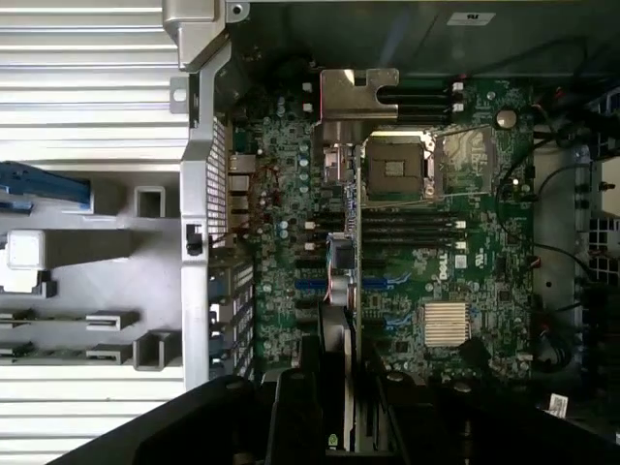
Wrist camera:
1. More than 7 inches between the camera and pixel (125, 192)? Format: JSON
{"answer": true}
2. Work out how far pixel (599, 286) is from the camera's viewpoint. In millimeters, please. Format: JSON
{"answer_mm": 321}
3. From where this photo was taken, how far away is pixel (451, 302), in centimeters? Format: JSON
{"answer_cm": 37.7}
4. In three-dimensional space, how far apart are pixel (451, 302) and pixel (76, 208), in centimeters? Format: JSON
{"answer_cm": 38.4}
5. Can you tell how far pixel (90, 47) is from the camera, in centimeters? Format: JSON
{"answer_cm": 40.2}
